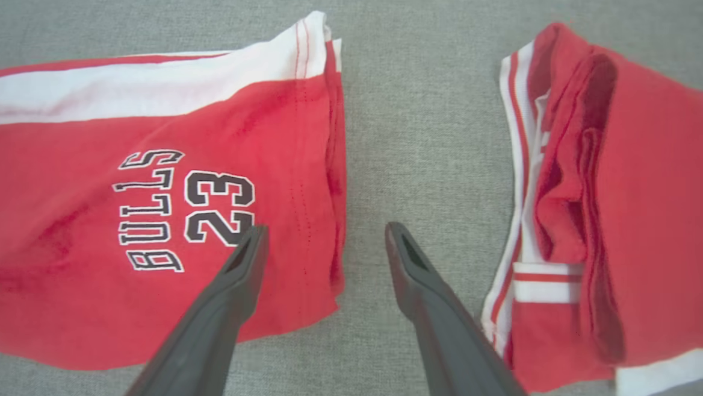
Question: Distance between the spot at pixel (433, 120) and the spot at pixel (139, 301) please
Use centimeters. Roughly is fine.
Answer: roughly 18 centimeters

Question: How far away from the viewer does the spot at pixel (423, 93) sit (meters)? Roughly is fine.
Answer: Roughly 0.17 meters.

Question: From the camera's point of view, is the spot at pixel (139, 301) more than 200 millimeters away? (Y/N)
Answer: N

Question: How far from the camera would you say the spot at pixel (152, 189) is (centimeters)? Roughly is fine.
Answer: Close to 14 centimeters.

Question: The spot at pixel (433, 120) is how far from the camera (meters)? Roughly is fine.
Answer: Estimated at 0.16 meters.

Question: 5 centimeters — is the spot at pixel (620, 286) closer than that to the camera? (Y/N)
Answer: N

